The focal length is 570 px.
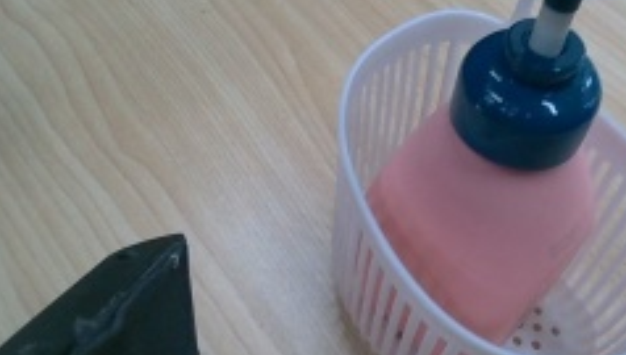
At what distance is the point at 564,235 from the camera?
0.523 feet

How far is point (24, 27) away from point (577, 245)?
0.33 meters

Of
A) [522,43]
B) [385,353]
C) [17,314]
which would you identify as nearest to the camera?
[522,43]

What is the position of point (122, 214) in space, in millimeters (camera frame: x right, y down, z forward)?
(-88, 18, 280)

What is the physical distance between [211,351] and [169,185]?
3.54 inches

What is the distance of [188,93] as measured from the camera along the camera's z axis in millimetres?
328

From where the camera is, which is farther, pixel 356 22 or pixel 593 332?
pixel 356 22

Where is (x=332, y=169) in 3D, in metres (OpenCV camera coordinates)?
(0.011, -0.004, 0.293)

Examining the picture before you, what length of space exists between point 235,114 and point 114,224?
8.6cm

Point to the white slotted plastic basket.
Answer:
(443, 348)

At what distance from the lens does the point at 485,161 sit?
14.8cm

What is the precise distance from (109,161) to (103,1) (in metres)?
0.13

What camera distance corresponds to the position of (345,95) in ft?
0.62

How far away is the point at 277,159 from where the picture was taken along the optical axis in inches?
11.73

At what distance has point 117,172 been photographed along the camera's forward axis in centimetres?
29.5

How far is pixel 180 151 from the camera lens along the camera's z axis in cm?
30.3

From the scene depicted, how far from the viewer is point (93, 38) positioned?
1.169 feet

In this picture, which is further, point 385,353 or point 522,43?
point 385,353
